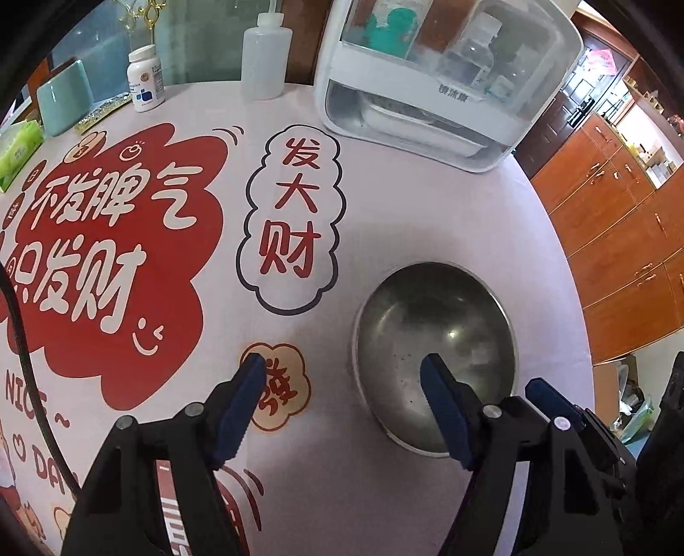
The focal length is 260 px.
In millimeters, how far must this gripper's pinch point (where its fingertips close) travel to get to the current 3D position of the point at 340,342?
45

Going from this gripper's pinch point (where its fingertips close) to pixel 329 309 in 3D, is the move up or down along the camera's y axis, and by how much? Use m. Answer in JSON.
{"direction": "up", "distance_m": 0.021}

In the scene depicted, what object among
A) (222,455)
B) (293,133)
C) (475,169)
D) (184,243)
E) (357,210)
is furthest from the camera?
(475,169)

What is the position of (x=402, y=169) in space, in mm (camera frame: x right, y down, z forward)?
(70, -137, 269)

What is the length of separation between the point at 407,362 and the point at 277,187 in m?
0.178

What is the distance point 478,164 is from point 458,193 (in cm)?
7.1

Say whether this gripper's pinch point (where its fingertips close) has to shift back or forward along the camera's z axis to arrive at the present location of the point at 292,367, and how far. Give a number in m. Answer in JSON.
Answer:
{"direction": "forward", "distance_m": 0.032}

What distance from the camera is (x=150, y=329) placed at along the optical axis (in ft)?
0.480

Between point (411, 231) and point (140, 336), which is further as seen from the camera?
point (411, 231)

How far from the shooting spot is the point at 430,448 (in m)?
0.108

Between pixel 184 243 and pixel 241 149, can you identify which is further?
pixel 241 149

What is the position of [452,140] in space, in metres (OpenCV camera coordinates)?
(0.132, -0.177, 0.252)

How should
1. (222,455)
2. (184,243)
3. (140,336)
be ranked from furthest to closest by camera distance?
(184,243)
(140,336)
(222,455)

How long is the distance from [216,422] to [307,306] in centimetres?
11.9

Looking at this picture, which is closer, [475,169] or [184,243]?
[184,243]

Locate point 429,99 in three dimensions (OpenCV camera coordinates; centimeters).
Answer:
(8.6, -18.4, 19.3)

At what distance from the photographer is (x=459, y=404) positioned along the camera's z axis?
0.079 metres

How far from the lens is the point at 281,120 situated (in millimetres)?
262

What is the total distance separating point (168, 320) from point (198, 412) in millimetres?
111

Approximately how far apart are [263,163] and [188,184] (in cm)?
7.5

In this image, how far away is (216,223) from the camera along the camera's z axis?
190 millimetres

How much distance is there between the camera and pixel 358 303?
0.625ft

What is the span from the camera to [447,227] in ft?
0.809

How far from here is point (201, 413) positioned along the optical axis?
70 mm

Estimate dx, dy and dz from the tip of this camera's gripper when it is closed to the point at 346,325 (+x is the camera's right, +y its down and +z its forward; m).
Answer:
(0.004, -0.010, 0.051)

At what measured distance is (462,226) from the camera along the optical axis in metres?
0.254
